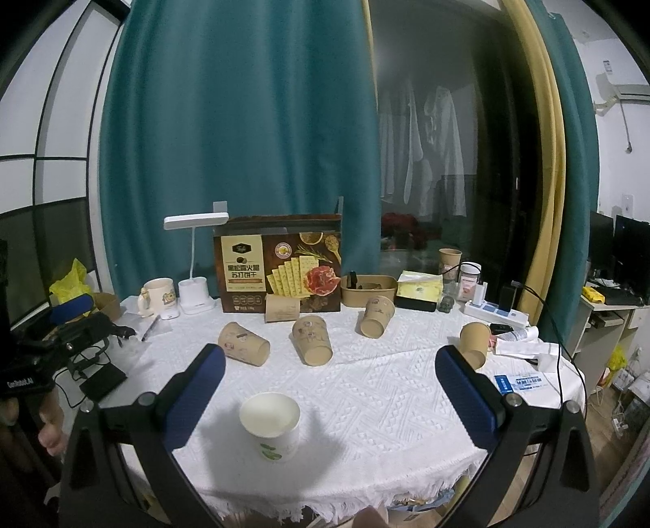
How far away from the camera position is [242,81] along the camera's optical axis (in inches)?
20.77

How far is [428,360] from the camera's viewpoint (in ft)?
1.469

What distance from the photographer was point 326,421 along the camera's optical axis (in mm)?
322

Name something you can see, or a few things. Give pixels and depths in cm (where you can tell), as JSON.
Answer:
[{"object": "white power strip", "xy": [498, 315], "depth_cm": 53.5}, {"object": "dark window", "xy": [447, 122]}, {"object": "teal curtain", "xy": [236, 122], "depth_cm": 57.6}, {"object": "table", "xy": [386, 398], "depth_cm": 36.3}, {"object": "cracker box", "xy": [243, 265], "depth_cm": 61.3}, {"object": "white patterned tablecloth", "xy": [366, 374], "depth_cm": 42.4}]

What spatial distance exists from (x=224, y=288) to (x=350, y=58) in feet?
2.375

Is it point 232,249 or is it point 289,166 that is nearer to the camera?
point 232,249

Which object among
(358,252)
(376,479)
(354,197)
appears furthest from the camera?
(358,252)

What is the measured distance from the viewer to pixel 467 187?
3.950ft

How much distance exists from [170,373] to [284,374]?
0.233 meters

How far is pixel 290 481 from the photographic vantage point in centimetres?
22.1

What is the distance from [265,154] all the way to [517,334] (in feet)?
2.621

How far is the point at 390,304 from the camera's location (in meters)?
0.569

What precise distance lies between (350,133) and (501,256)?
946mm

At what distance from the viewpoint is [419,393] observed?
36.5cm

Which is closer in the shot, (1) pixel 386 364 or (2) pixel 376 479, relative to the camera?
(2) pixel 376 479

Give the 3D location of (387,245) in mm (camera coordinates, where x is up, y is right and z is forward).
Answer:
(131, 280, 1169)

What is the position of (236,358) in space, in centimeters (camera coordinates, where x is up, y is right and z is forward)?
(-16.7, -17.9, 44.1)

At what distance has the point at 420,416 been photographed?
317mm
